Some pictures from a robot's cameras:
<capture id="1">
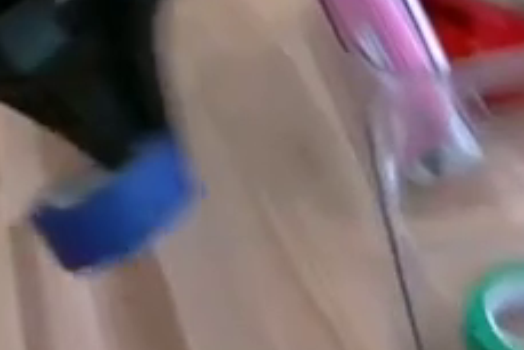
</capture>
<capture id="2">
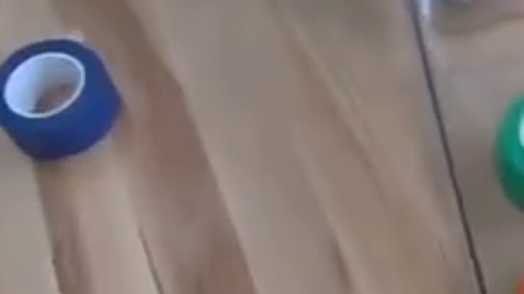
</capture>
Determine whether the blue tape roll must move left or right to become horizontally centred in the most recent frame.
right
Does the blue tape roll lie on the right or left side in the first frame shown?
left
